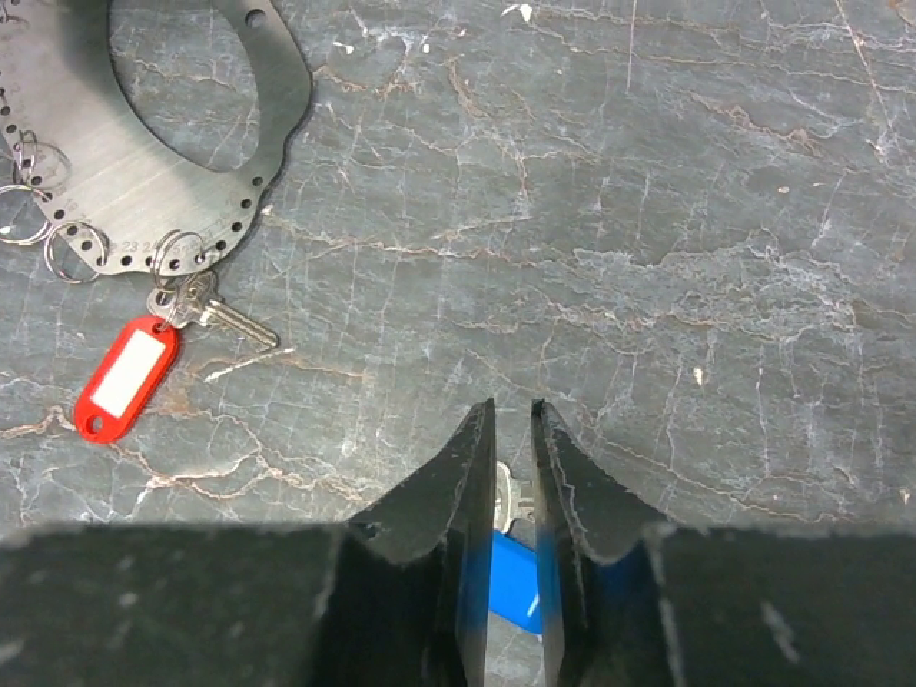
How much more must the gripper move forward for its fingers to be level with the red key at [136, 364]?
(A) 3.0 in (B) 4.4 in (C) 1.4 in (D) 2.0 in
Answer: (D)
left or right of the jaws: the red key at [136, 364]
(A) left (B) right
Answer: (A)
Q: how far are the fingertips from the tiny blue-headed key at [511, 573]?
(A) 18.2 in (B) 9.6 in (C) 2.6 in (D) 5.0 in
Answer: (C)
